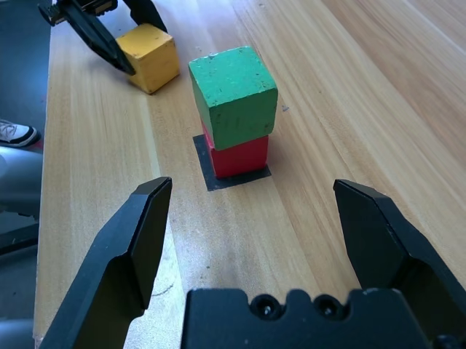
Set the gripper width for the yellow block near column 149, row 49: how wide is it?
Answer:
4.1 centimetres
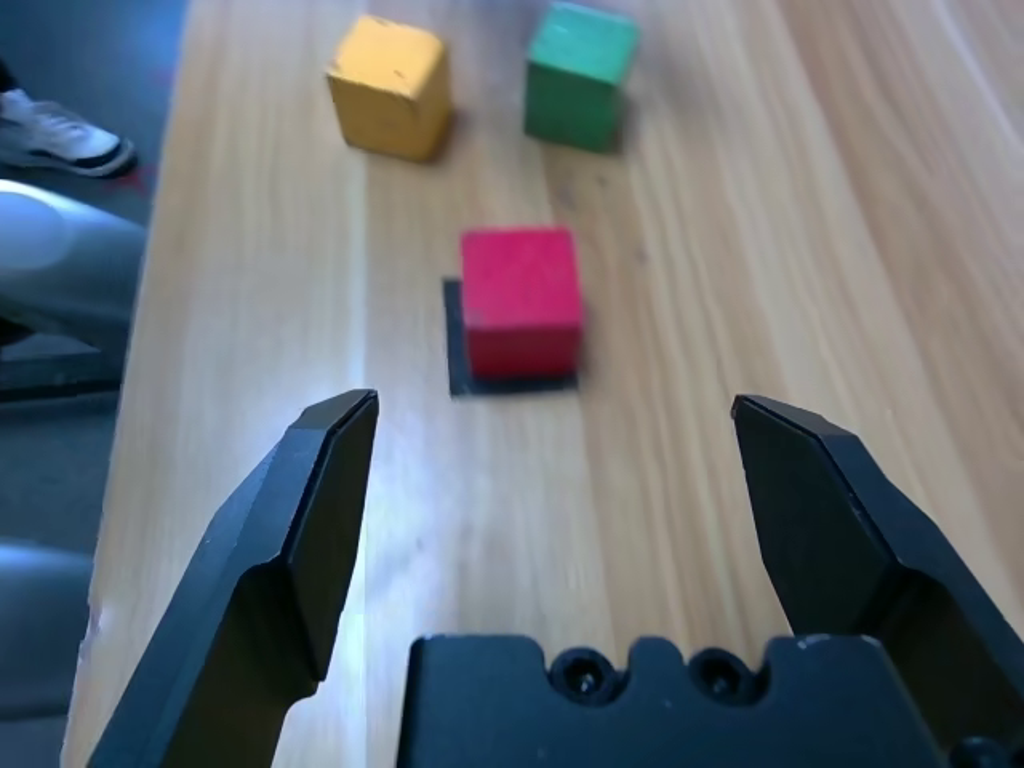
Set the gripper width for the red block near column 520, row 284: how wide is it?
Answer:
3.9 centimetres
